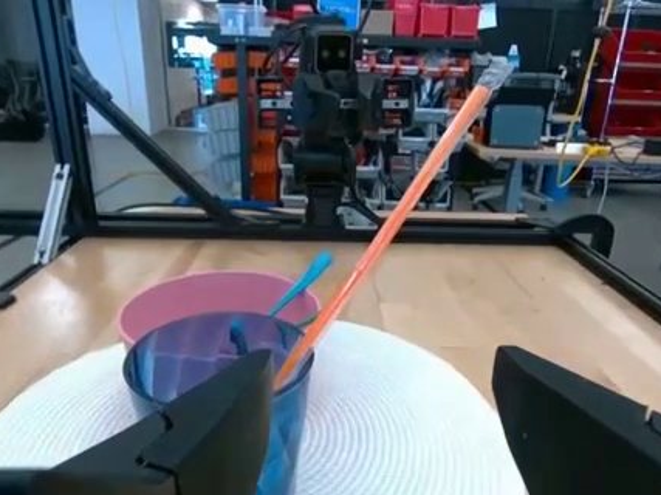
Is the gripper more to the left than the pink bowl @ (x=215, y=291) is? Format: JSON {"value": false}
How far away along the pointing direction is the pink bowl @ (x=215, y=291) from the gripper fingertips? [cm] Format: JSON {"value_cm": 31.0}
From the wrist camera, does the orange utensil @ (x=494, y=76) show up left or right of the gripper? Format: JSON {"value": "right"}
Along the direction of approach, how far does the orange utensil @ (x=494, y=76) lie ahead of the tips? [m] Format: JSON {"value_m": 0.127}
